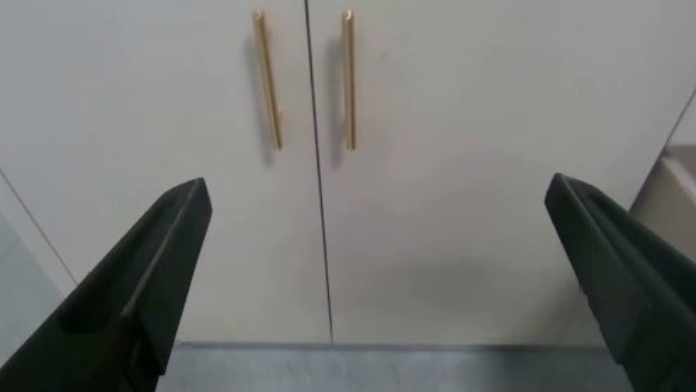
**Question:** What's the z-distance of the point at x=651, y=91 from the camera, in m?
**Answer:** 0.457 meters

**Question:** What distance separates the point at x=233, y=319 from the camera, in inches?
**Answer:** 29.4 inches

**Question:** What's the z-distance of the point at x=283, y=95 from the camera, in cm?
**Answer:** 45.8 centimeters

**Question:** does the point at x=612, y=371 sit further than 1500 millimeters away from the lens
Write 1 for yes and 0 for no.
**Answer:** 0

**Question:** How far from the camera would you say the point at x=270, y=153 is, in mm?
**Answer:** 508 millimeters

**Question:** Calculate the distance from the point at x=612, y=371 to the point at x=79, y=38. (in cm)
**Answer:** 101.1 centimeters

